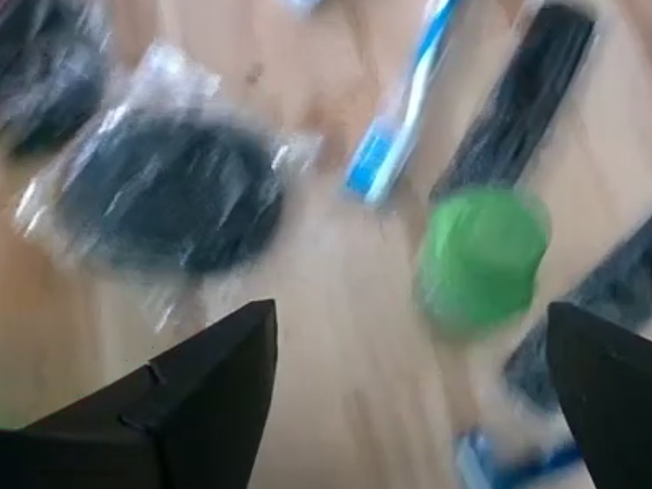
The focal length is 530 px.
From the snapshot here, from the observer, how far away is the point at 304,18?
0.257 m

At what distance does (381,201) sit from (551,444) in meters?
0.117

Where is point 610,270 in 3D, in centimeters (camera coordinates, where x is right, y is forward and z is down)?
(11.8, 21.2, 1.1)

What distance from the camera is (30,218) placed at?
239 mm

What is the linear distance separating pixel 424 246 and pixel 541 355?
2.55 inches

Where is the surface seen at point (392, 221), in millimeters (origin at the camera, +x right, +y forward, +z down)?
(29, 227, -10)

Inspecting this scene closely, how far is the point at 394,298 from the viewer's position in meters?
0.218

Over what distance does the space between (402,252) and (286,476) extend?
0.099 metres

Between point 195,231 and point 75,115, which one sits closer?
point 195,231

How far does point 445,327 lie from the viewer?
21.3 cm

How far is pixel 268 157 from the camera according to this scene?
0.231m

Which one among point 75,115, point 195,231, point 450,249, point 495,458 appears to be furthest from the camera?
point 75,115

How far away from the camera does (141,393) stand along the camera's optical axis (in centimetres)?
7.0

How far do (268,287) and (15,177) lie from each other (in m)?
0.125

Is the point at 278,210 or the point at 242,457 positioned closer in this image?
the point at 242,457

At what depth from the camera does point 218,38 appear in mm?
258

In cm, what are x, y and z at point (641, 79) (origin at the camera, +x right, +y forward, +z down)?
(14.7, 23.5, -7.7)

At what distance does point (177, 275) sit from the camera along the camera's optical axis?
22.5cm

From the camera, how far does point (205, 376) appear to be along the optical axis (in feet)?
0.243

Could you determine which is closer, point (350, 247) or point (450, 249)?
point (450, 249)

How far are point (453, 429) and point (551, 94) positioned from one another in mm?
153

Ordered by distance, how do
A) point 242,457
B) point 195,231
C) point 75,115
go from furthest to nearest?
point 75,115, point 195,231, point 242,457
